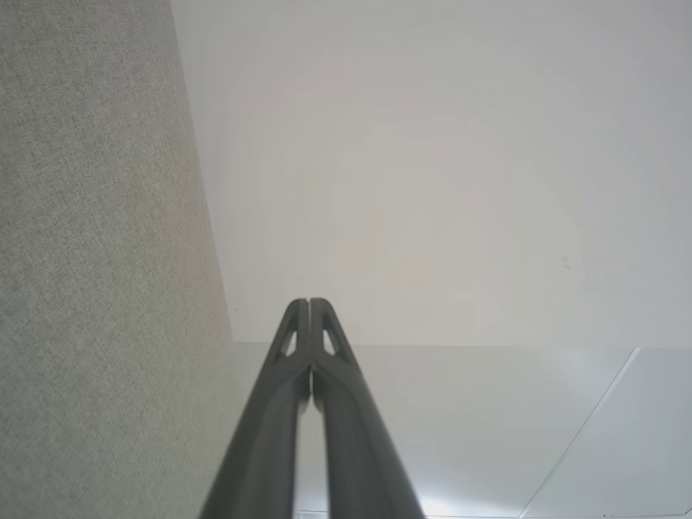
Calculate the distance from the grey tabletop at column 12, row 252 to the surface at column 283, row 291. Use a full sentence. Between the grey tabletop at column 12, row 252 and the surface at column 283, row 291, the distance is 59.1 cm.
Is the pale wall at column 429, row 181 nearer the camera than the grey tabletop at column 12, row 252 is? no
What's the depth to the surface at column 283, row 291? Use a full sentence. The surface at column 283, row 291 lies at roughly 72.4 cm from the camera.
Estimate the true distance between the surface at column 401, row 41 and the pale wall at column 429, row 181. Use a full sentence. In the real scene, the surface at column 401, row 41 and the pale wall at column 429, row 181 are separated by 20.2 cm, point to point.
What is the Euclidean distance between the surface at column 408, row 103 and the surface at column 217, row 42? Use a full sentence. As the crow flies, the surface at column 408, row 103 to the surface at column 217, row 42 is 29.7 cm.
How far into the scene is the surface at column 217, row 42, counting from the camera? Use a full sentence. From the viewpoint of this photo, the surface at column 217, row 42 is 51.5 cm away.
is the surface at column 408, row 103 closer than 20 cm to the camera no
What's the z-distance of the surface at column 398, row 59 from the camera? Use a full sentence. In this image, the depth of the surface at column 398, row 59 is roughly 50.9 cm.
